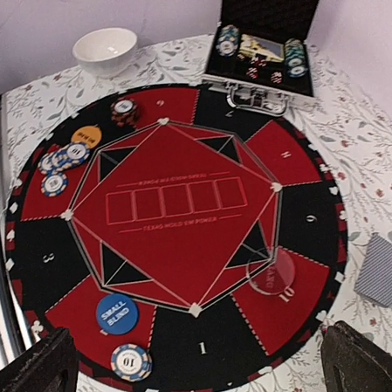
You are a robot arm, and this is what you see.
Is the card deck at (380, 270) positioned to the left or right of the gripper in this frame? right
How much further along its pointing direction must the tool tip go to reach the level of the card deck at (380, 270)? 192mm
